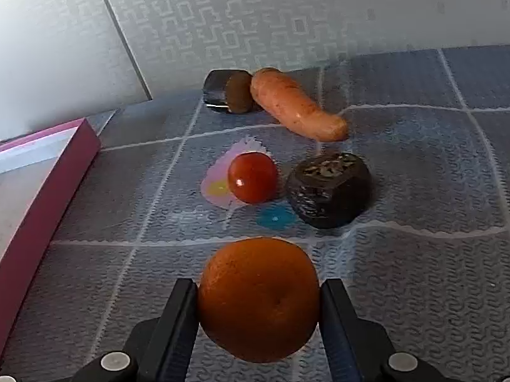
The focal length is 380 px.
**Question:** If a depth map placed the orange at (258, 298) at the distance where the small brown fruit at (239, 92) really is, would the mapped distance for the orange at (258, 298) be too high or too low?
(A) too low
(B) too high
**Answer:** B

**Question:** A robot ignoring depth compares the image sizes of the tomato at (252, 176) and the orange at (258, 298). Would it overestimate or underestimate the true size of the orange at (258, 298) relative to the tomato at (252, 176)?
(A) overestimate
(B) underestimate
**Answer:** A

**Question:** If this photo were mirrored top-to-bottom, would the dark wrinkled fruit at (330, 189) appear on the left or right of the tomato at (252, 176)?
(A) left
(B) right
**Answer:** B

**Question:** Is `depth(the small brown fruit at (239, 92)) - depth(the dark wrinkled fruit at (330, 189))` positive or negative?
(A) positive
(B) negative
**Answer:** A

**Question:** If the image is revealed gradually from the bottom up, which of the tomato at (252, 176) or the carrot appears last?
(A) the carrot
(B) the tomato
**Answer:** A

